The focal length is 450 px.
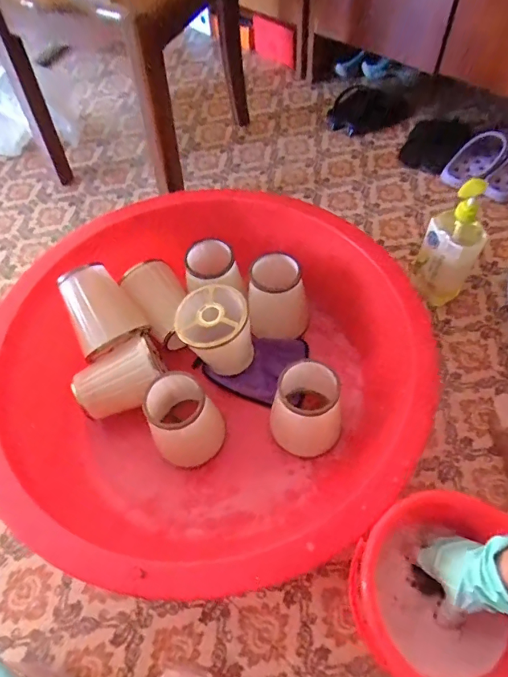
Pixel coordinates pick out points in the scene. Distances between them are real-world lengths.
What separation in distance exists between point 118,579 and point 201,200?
2.200 ft

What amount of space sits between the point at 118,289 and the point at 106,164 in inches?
24.50

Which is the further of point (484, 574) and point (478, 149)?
point (478, 149)

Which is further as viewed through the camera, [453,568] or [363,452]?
[363,452]

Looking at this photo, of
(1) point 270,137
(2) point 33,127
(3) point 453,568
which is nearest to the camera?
(3) point 453,568

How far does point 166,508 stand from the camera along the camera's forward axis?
2.391ft

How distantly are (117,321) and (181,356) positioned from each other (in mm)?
133

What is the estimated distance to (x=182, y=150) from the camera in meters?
1.316

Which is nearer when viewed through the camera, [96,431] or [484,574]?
[484,574]

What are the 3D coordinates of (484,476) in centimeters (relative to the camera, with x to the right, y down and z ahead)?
(37.9, 22.7, 74.0)

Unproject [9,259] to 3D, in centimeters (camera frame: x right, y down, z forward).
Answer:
(-59.8, -19.5, 110.2)

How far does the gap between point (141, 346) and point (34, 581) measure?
39.7 centimetres

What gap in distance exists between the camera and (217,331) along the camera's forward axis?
0.731 metres

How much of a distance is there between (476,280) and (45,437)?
914mm

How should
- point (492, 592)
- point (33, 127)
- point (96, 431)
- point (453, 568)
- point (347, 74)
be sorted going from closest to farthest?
point (492, 592) < point (453, 568) < point (96, 431) < point (33, 127) < point (347, 74)

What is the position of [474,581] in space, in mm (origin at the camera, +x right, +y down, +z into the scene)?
(235, 259, 480)

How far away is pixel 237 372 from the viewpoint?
2.758 ft

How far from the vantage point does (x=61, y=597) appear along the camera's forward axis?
0.675 meters

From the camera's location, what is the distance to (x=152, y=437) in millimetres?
776

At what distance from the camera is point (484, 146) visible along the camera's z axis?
118.6cm

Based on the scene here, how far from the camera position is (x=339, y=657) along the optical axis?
2.042ft

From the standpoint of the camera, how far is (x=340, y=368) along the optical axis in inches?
32.74

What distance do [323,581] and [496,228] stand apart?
2.928 ft
